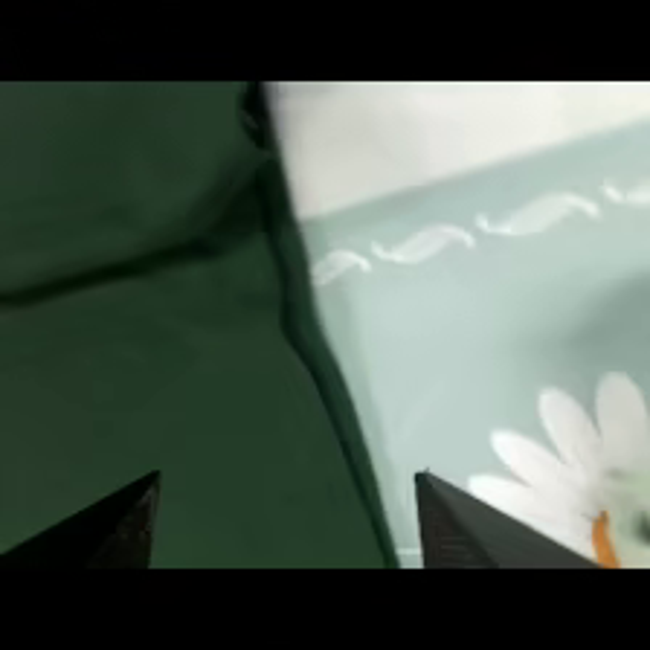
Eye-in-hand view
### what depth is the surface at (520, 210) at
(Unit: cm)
About 20.7 cm

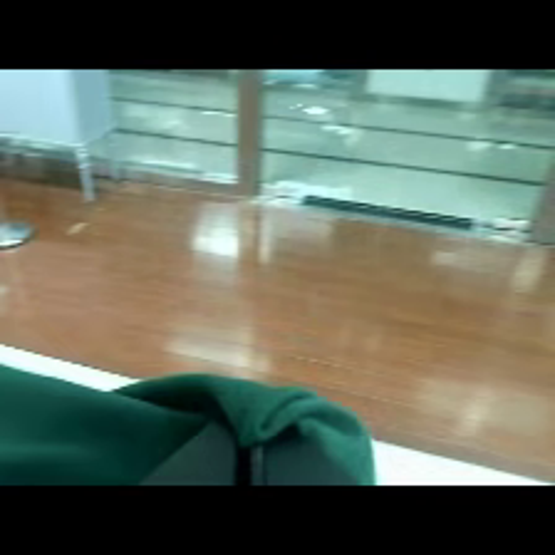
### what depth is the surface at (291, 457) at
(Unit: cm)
About 15.1 cm

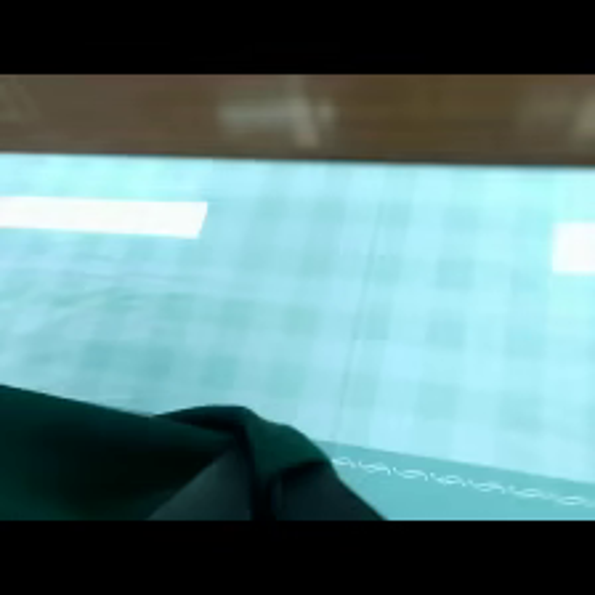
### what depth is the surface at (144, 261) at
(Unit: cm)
About 77.3 cm

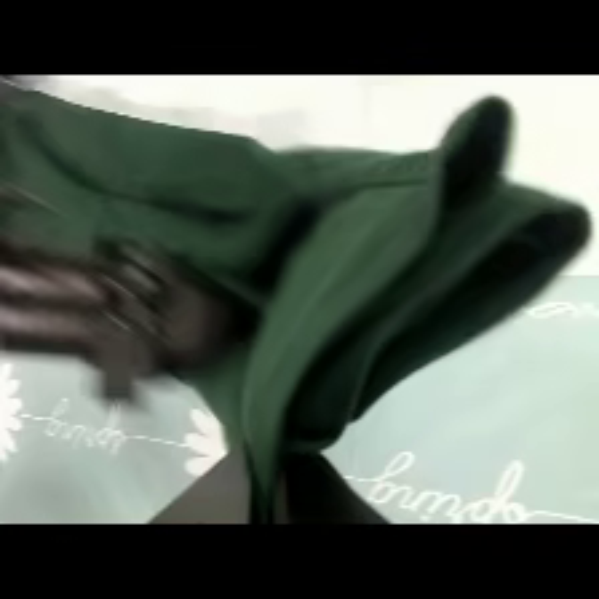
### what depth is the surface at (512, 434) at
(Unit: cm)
About 35.9 cm

